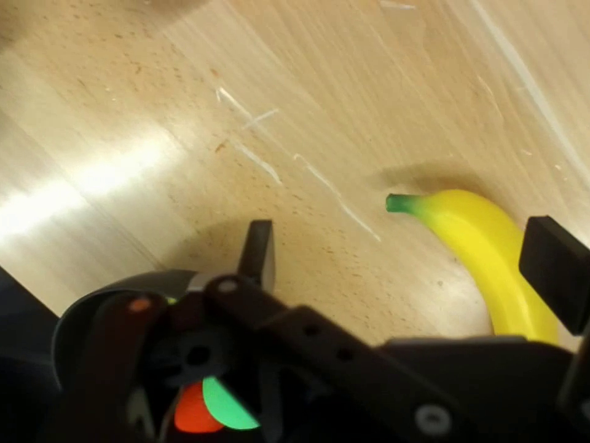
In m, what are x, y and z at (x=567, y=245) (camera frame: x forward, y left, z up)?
(0.132, -0.084, -0.007)

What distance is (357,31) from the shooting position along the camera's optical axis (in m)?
0.239

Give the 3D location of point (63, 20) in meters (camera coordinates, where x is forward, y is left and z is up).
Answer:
(0.288, 0.141, 0.123)

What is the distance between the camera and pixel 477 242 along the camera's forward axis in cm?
23.3

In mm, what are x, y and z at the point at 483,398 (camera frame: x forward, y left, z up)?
(78, -34, -32)

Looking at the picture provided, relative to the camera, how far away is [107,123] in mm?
310

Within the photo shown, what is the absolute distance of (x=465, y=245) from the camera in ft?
0.777

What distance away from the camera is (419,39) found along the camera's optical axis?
23.1 cm

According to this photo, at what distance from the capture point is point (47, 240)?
0.369 meters

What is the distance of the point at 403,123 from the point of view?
251 mm

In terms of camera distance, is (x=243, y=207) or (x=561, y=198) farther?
(x=243, y=207)

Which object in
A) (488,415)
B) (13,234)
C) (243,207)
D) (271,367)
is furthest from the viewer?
(13,234)

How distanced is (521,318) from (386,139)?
126 millimetres

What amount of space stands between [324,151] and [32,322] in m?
1.312

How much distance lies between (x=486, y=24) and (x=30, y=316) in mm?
1443

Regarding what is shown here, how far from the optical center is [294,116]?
269 millimetres

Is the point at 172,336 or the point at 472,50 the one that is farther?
the point at 472,50

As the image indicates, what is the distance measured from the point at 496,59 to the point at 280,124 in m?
0.126

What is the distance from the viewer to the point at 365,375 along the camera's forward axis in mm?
77

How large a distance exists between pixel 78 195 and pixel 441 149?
259 millimetres

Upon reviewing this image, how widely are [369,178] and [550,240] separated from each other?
140 millimetres

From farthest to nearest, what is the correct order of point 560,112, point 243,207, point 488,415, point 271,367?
1. point 243,207
2. point 560,112
3. point 271,367
4. point 488,415

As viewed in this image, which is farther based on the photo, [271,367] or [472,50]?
[472,50]
